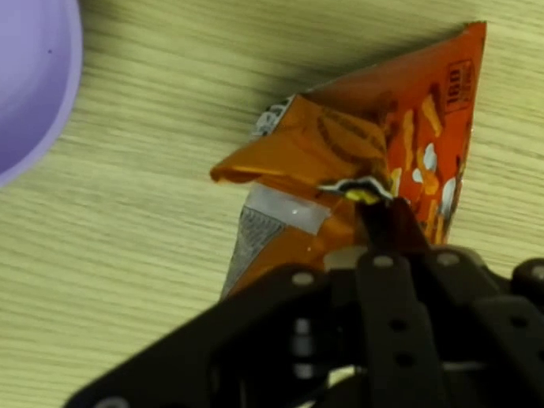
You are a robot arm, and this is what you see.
The segment joining the orange snack bag located at (332, 134) and point (372, 130) has a length of 1.1 cm.
The segment joining point (482, 174) and point (261, 286) has a length of 14.7 cm.
The segment joining point (398, 230) and point (146, 392) has a length of 7.8 cm.
